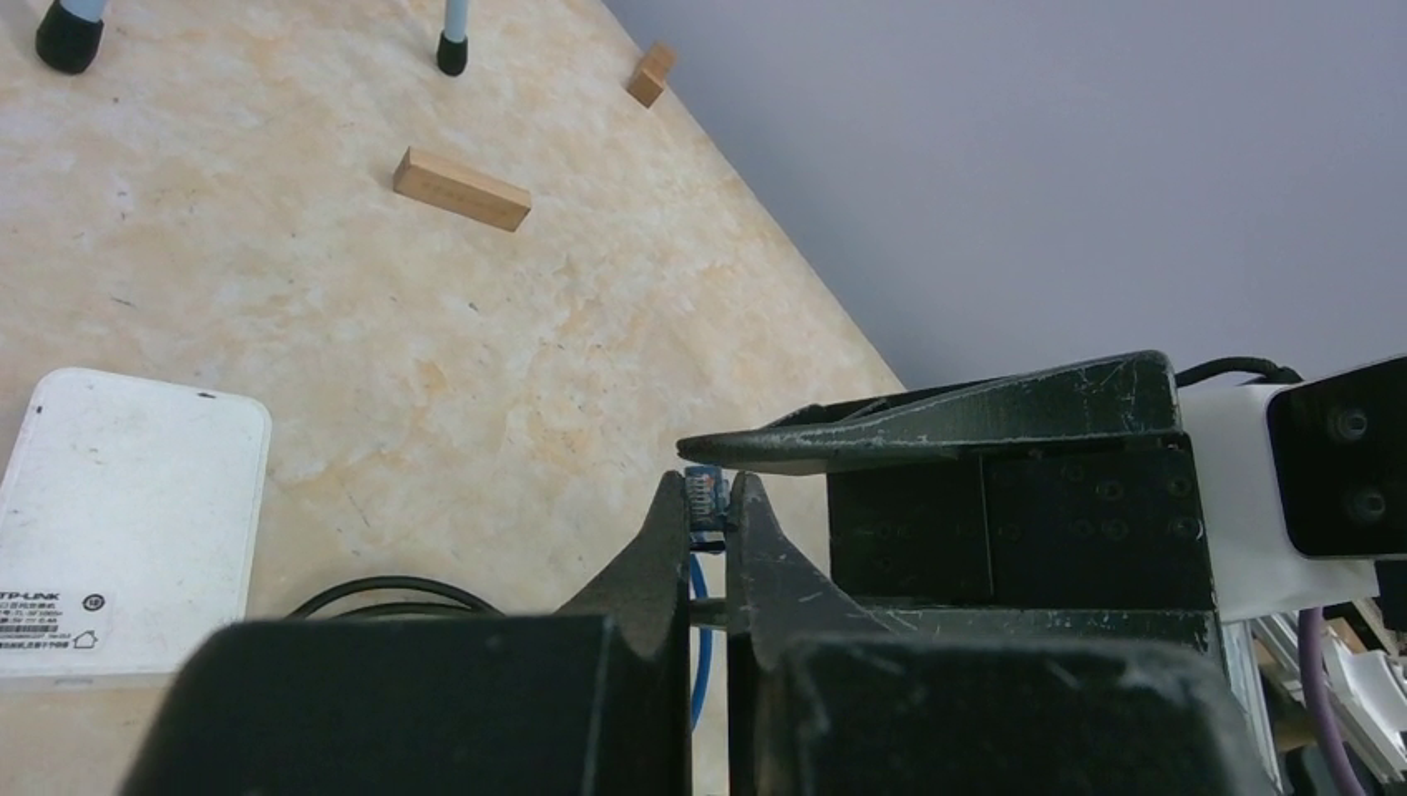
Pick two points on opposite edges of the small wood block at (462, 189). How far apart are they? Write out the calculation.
True size ≈ 7.6 cm
Opposite edges: (397, 167), (527, 212)
Size in pixels = √((527 − 397)² + (212 − 167)²) = 138 px
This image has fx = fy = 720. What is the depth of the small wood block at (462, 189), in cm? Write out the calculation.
Depth = focal length × true size / size in pixels = 720 × 7.6 / 138 = 39.7 cm
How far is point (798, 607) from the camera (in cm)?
7.9
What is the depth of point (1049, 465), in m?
0.191
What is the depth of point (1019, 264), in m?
0.671
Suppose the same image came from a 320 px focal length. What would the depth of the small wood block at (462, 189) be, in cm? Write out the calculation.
Depth = focal length × true size / size in pixels = 320 × 7.6 / 138 = 17.6 cm
